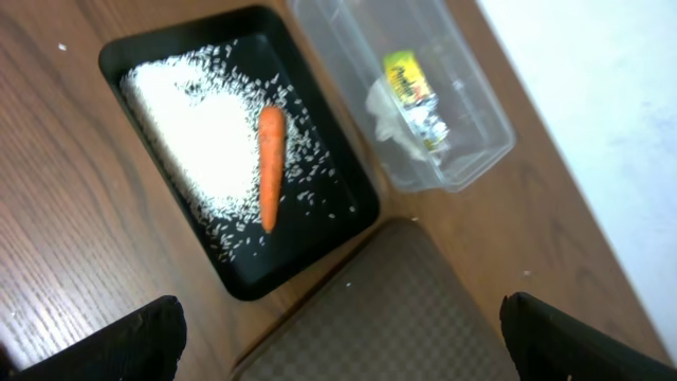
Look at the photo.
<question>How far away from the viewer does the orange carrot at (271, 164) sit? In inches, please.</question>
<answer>14.1in</answer>
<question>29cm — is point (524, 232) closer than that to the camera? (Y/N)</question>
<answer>N</answer>
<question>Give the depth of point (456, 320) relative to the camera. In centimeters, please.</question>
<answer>44.7cm</answer>
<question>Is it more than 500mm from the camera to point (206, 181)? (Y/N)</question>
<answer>N</answer>
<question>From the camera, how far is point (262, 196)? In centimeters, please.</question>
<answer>35.7cm</answer>
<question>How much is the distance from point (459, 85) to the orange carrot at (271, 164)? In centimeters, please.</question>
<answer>25.6cm</answer>
